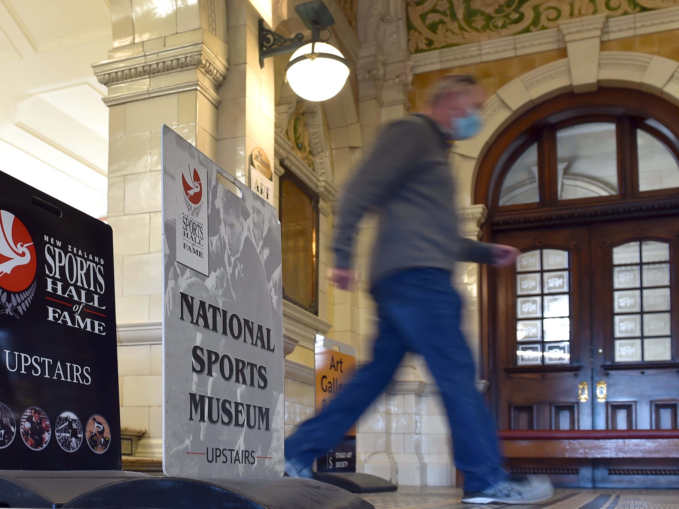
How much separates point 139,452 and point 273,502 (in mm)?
3078

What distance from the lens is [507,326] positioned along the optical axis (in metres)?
7.70

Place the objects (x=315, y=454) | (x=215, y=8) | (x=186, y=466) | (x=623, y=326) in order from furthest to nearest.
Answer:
1. (x=623, y=326)
2. (x=215, y=8)
3. (x=315, y=454)
4. (x=186, y=466)

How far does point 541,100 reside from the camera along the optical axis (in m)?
7.73

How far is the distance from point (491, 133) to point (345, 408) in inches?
237

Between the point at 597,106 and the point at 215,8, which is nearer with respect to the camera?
the point at 215,8

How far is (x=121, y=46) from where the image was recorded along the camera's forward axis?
5.03 meters

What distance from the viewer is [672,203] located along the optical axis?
726 centimetres

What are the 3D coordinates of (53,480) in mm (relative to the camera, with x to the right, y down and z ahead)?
(-663, 525, 1728)

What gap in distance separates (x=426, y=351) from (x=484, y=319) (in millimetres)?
5582

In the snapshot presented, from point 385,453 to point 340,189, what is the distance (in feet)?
8.68

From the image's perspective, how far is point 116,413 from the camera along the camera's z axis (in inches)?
88.2

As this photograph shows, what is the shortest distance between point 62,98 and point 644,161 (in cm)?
648

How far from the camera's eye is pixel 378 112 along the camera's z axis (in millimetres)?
7879

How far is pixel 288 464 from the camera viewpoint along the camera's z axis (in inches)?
84.5

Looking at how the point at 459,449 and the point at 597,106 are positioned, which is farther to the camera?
the point at 597,106

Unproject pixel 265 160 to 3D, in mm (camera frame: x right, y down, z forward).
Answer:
(-518, -654, 5187)

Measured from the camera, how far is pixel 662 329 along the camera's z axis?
718 cm

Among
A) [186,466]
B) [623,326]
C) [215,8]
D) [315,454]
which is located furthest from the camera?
[623,326]

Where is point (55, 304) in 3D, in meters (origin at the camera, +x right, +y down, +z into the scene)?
(-0.78, 0.14, 2.04)

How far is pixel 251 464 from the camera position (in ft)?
6.95

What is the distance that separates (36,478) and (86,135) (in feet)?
28.2
